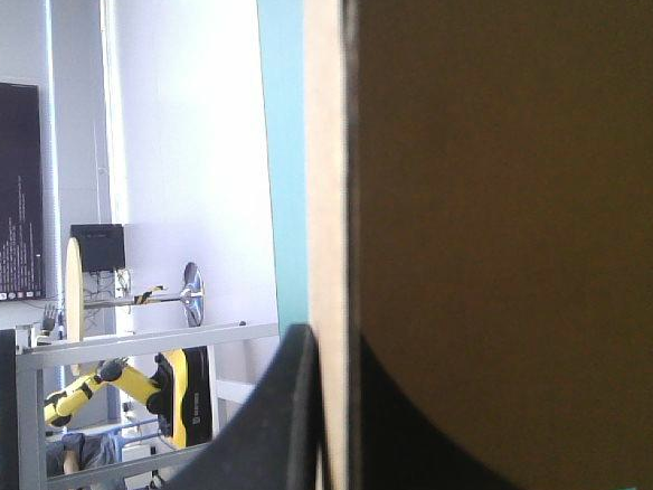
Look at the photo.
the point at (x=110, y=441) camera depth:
3.169 metres.
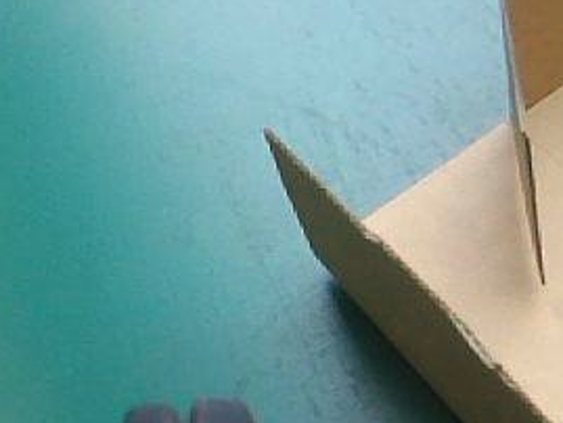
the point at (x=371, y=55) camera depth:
0.532 metres.
